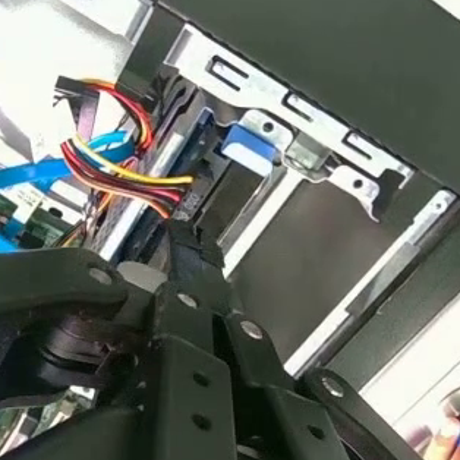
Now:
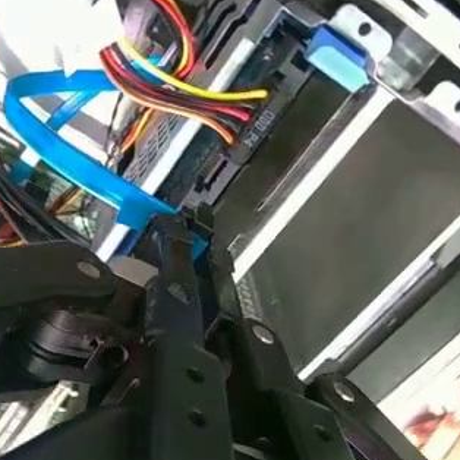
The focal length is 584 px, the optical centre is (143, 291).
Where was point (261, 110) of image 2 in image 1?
[188, 193]
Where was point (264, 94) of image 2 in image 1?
[190, 180]
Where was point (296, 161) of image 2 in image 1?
[227, 230]
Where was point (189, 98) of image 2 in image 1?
[132, 183]
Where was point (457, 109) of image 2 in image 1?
[356, 186]
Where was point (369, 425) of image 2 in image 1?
on the gripper
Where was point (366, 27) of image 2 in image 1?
[269, 125]
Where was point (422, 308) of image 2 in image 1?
[341, 352]
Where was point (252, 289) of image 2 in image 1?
hidden
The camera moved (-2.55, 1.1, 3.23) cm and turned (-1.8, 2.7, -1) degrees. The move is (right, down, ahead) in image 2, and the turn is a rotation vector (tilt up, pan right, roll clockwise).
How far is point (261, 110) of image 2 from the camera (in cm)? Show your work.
Match in image 1: (188, 193)
Lens distortion: small
Without the rotation = (188, 193) rotated by (1.8, -2.7, 1) degrees = (162, 175)
Disparity in x = 162 - 261 = -99 px
Pixels from centre = 162 - 143 = 19 px
Depth = (focal length * move right - pixels from centre * move ahead) / disparity = (584 * (-2.55) - 19 * 3.23) / (-99) = (-1489.2 - 61.37) / (-99) = -1550.57 / (-99) = 15.7 cm
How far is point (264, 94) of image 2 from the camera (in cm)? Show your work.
Match in image 1: (190, 180)
Lens distortion: small
Without the rotation = (190, 180) rotated by (1.8, -2.7, 1) degrees = (165, 162)
Disparity in x = 165 - 264 = -99 px
Pixels from centre = 165 - 143 = 22 px
Depth = (focal length * move right - pixels from centre * move ahead) / disparity = (584 * (-2.55) - 22 * 3.23) / (-99) = (-1489.2 - 71.06) / (-99) = -1560.26 / (-99) = 15.8 cm
